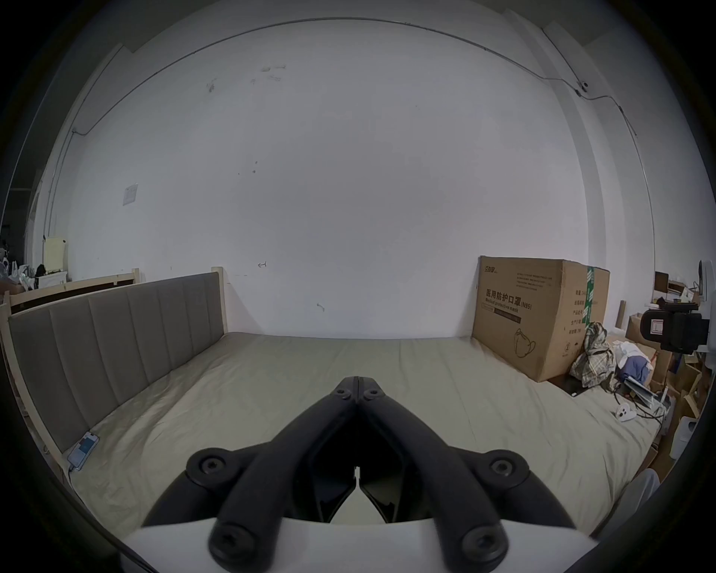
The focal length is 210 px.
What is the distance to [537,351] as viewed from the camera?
0.639 m

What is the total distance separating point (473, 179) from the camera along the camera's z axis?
1062 millimetres

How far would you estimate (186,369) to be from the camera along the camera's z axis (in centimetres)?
63.0

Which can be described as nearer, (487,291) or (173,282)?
(173,282)

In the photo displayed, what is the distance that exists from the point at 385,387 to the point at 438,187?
3.480ft

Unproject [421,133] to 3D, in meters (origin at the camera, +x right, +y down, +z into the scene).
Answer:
(0.375, -0.923, 1.015)

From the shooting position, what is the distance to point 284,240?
3.540ft

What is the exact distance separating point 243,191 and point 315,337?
3.102 ft

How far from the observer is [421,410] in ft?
1.793

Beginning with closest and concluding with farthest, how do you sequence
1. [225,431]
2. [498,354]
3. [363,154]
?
[225,431], [498,354], [363,154]

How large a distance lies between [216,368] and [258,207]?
85.0 cm

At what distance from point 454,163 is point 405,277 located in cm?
76.7

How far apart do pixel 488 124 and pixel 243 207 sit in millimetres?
1709

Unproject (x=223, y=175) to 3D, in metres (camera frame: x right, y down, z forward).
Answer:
(-0.819, -0.676, 0.993)

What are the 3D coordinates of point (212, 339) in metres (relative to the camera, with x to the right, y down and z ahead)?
(-0.771, 0.277, 0.926)

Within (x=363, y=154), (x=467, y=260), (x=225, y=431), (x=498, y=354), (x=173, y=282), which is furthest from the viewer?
(x=467, y=260)

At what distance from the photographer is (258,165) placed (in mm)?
1006

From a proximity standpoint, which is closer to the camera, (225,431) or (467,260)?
(225,431)

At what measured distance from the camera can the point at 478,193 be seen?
107.5 centimetres

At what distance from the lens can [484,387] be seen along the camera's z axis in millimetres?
630

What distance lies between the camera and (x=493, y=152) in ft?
3.386

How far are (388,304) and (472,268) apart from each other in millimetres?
553

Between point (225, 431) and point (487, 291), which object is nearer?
point (225, 431)
